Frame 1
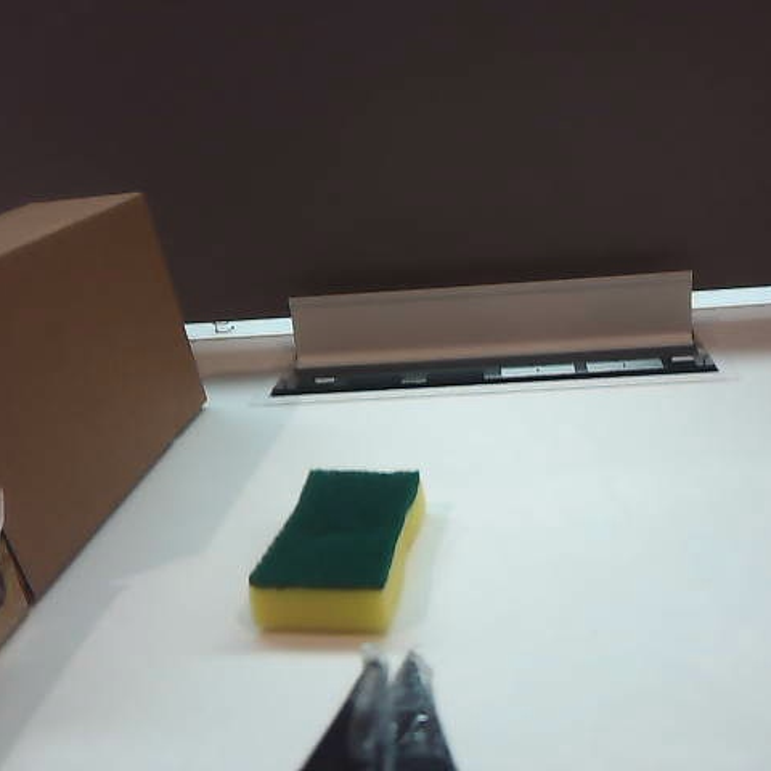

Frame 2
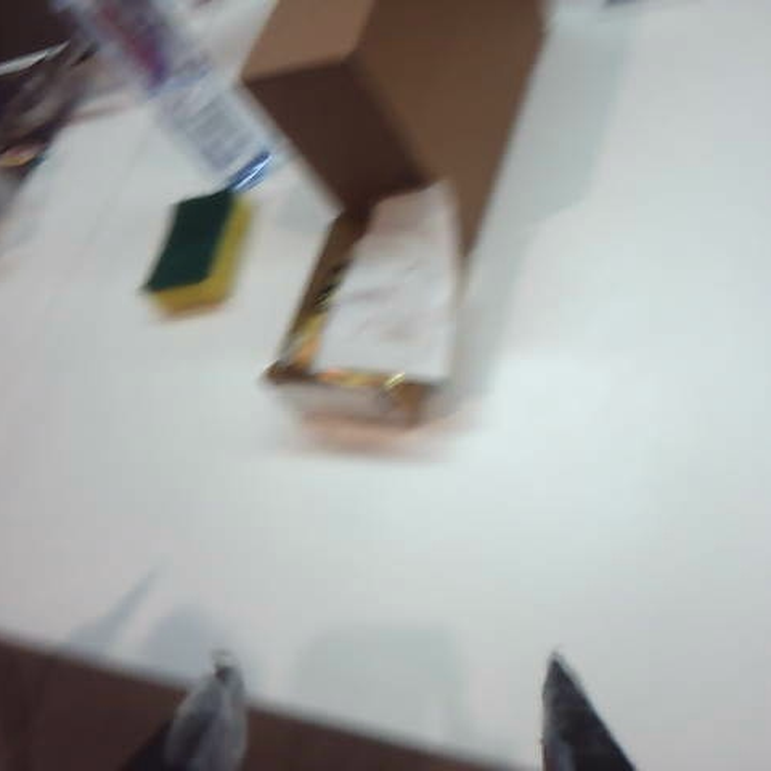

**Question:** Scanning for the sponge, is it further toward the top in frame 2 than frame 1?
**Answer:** Yes

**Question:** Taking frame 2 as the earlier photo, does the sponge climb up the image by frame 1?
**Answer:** No

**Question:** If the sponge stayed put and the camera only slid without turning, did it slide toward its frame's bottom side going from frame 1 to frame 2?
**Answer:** Yes

